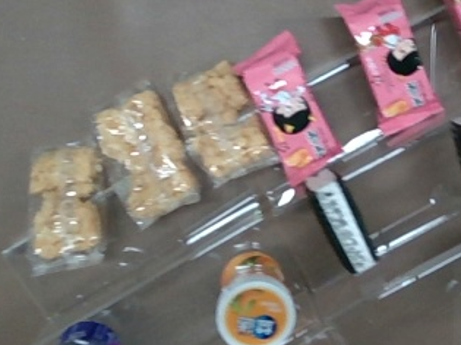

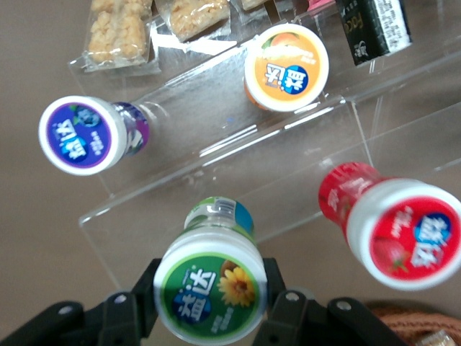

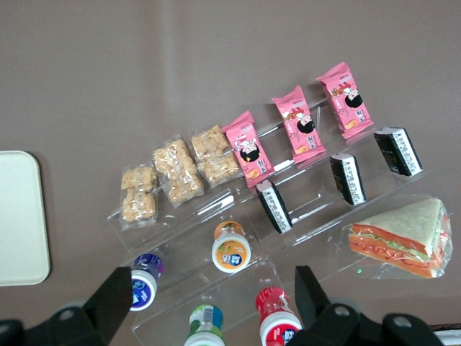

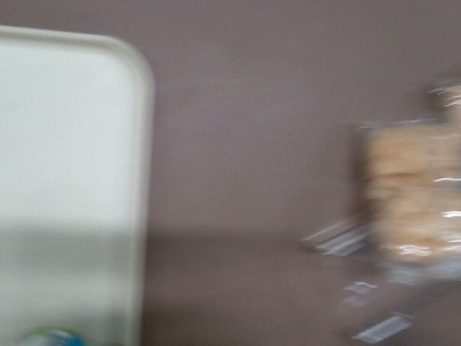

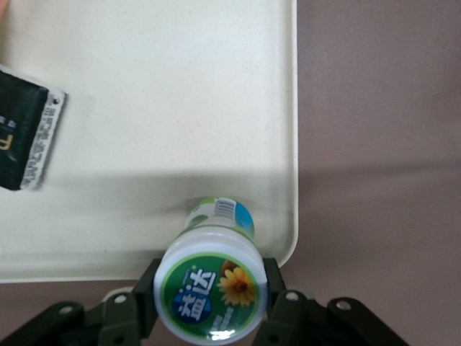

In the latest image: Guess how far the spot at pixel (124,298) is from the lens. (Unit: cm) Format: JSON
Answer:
{"estimate_cm": 10.5}
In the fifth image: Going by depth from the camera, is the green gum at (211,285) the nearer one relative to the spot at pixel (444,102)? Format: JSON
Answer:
{"estimate": true}
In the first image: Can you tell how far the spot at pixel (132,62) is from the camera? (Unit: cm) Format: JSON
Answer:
{"estimate_cm": 54.6}
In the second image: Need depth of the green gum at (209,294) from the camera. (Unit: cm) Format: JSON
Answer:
{"estimate_cm": 12.3}
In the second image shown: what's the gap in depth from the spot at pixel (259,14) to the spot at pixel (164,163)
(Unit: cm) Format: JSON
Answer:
{"estimate_cm": 5.2}
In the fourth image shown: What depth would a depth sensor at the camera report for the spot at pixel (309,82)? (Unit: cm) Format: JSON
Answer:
{"estimate_cm": 33.7}
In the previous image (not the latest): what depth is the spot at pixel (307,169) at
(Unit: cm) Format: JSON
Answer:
{"estimate_cm": 33.8}
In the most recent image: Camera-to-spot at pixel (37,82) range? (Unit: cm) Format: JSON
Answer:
{"estimate_cm": 20.1}
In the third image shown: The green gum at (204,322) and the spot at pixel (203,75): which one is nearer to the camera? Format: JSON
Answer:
{"estimate": "green gum at (204,322)"}
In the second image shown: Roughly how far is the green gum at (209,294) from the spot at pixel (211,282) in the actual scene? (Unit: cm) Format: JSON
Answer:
{"estimate_cm": 0.5}
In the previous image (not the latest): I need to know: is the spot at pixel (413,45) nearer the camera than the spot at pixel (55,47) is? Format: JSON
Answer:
{"estimate": false}
